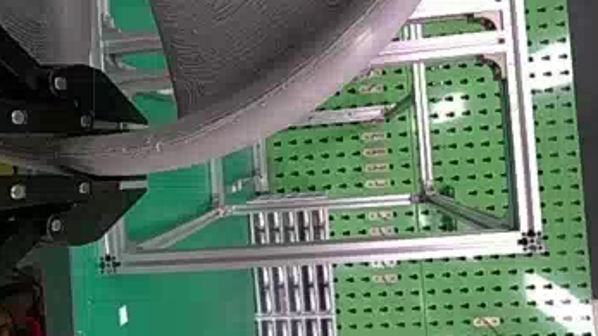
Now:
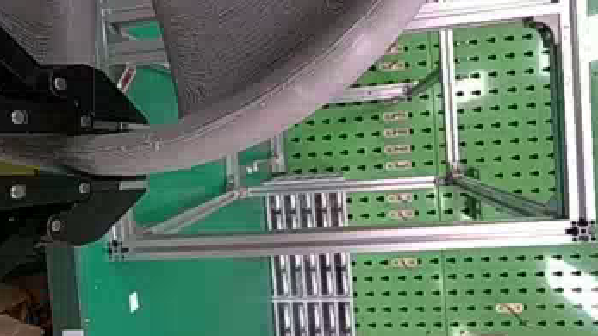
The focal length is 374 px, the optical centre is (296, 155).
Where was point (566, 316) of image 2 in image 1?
[539, 328]
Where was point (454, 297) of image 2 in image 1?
[433, 312]
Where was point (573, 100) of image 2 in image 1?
[519, 126]
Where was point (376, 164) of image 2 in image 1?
[356, 183]
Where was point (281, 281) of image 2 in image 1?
[265, 299]
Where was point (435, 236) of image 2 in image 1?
[408, 248]
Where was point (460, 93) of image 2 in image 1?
[436, 115]
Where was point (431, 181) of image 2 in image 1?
[408, 199]
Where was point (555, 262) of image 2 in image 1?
[528, 276]
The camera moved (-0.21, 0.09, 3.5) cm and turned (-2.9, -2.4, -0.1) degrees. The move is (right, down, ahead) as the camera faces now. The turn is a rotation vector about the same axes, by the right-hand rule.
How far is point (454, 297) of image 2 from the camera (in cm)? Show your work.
In image 1: (433, 312)
Lens distortion: small
With the camera's turn undone = (433, 312) rotated by (2.9, 2.4, 0.1) degrees = (448, 293)
Disparity in x = 448 - 454 = -6 px, too small to triangulate
Estimated depth ≈ 112.8 cm
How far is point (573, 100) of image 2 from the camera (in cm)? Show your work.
In image 1: (519, 126)
Lens distortion: small
With the camera's turn undone = (519, 126) rotated by (2.9, 2.4, 0.1) degrees = (542, 106)
Disparity in x = 542 - 573 = -31 px
Pixels from centre = 542 - 296 = 246 px
Depth = (focal length × move right - pixels from centre × move ahead) / disparity = (374 × (-0.21) - 246 × 3.5) / (-31) = (-78.54 - 861) / (-31) = -939.54 / (-31) = 30.3 cm
